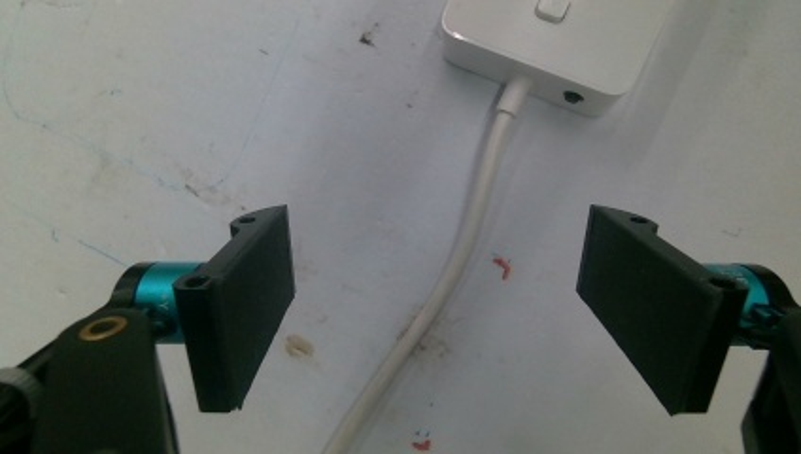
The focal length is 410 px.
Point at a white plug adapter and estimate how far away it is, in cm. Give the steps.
Pixel: (571, 42)
Edge pixels: (446, 57), (647, 57)
Size in the image = 647 − 446 = 201 px
Physical size ≈ 8.6 cm
Distance = focal length × physical size ÷ size in the image = 410 × 8.6 ÷ 201 = 17.5 cm
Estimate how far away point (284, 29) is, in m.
0.224
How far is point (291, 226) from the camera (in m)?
0.217
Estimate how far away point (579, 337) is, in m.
0.191
